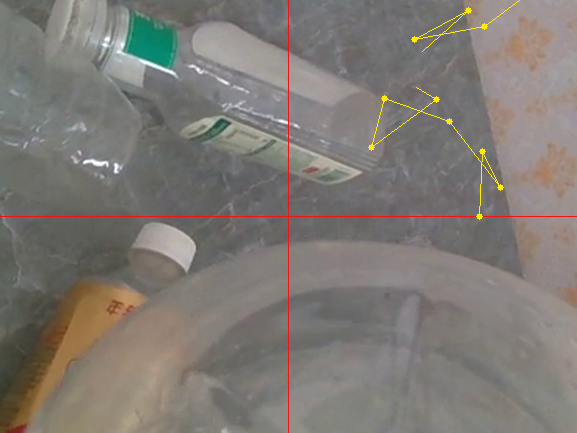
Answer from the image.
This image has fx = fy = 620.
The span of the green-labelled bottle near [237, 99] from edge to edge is 6.5 centimeters.
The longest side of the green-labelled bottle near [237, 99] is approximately 20.5 centimeters.
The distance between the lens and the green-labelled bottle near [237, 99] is 33.3 centimeters.
